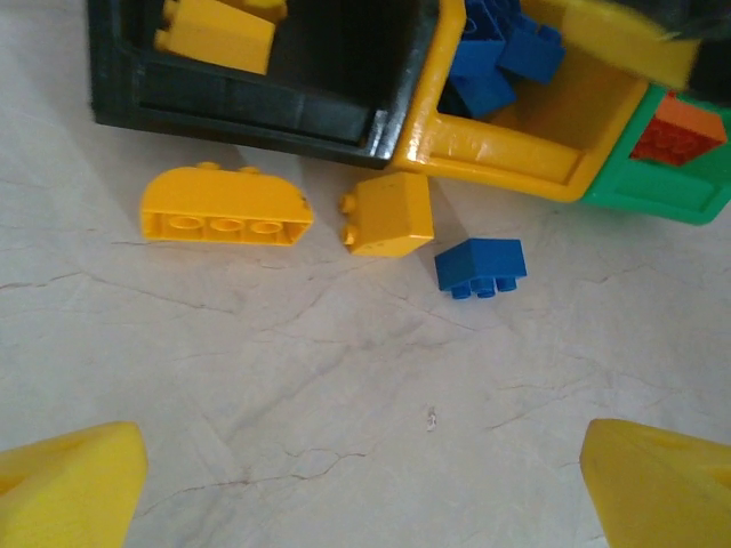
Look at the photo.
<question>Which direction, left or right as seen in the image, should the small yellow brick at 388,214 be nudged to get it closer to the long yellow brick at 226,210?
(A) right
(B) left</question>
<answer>B</answer>
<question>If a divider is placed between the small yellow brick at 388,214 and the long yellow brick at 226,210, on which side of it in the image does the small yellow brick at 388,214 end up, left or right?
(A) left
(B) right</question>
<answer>B</answer>
